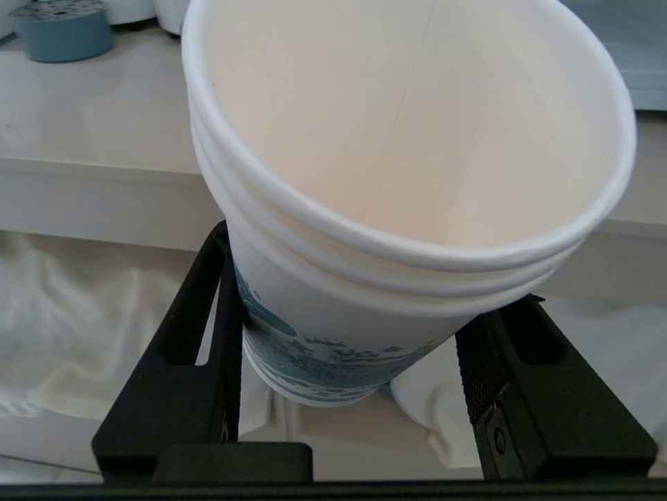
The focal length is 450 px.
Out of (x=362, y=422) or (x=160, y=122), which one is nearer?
(x=160, y=122)

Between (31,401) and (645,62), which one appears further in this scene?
(31,401)

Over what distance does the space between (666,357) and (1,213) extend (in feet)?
2.632

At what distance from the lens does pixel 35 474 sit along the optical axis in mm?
995

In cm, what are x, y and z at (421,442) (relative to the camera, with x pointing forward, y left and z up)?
(71.8, -13.6, -30.0)

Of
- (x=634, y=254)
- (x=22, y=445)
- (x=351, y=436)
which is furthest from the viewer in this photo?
(x=22, y=445)

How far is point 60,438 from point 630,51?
3.647 feet

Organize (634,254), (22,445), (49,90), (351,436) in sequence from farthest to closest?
(22,445) → (351,436) → (49,90) → (634,254)

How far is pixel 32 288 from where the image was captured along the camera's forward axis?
709 millimetres

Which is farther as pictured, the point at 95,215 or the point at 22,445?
the point at 22,445

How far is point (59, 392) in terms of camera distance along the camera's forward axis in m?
0.744

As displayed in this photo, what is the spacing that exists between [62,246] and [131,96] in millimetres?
330

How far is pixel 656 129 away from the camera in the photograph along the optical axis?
46.7 centimetres

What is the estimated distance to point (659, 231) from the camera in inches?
14.51

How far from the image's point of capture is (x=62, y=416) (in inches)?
31.37

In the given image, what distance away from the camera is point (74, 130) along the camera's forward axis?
1.432ft

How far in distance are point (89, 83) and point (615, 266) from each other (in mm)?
584

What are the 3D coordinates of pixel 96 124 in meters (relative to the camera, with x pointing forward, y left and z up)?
(0.447, 0.242, 0.128)

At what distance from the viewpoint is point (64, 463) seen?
0.990 metres

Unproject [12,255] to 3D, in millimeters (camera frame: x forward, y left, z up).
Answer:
(721, 536, -7)

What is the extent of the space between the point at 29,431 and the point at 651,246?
1076 millimetres

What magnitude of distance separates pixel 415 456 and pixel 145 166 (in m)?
0.585

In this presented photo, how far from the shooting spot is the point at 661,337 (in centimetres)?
58.3
